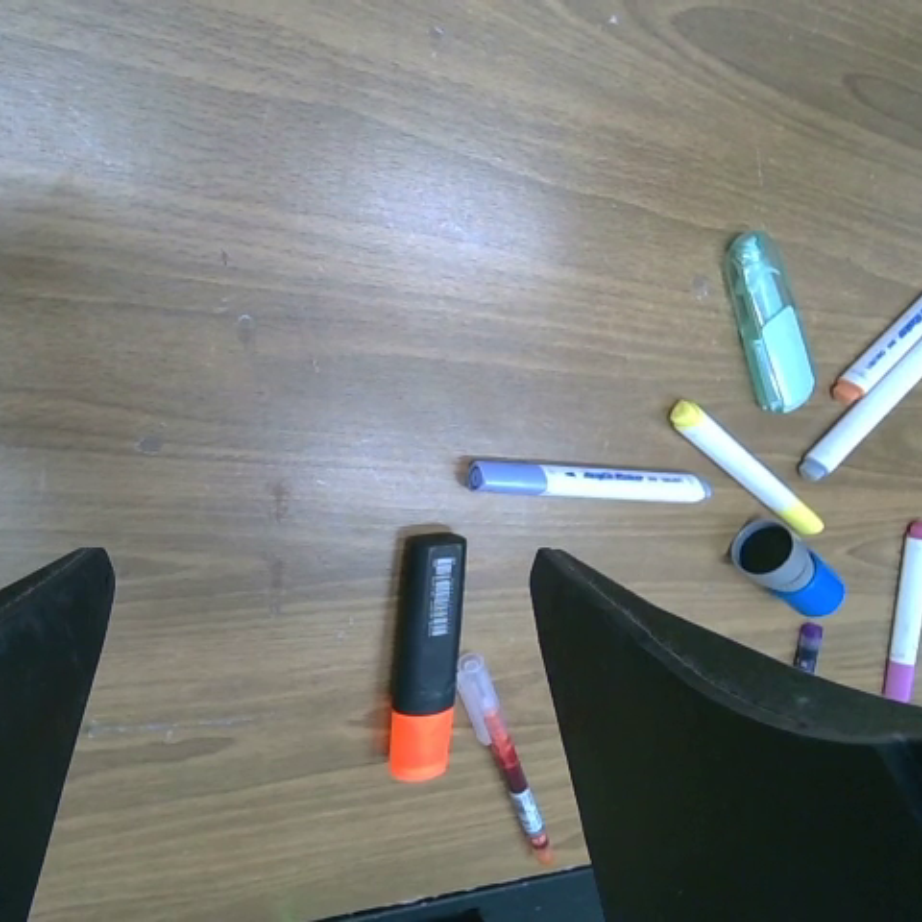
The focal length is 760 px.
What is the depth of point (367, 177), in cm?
24.6
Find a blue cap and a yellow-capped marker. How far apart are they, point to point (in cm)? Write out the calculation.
Blue cap: at (821, 596), depth ≈ 36.5 cm
Yellow-capped marker: at (698, 427), depth ≈ 32.3 cm
Gap in the image plane ≈ 11.4 cm
Depth gap = 36.5 − 32.3 = 4.2 cm
Straight-line distance = √(gap in the image plane² + depth gap²) = √(11.4² + 4.2²) = 12.1 cm
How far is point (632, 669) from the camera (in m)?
0.098
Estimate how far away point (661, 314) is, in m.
0.309
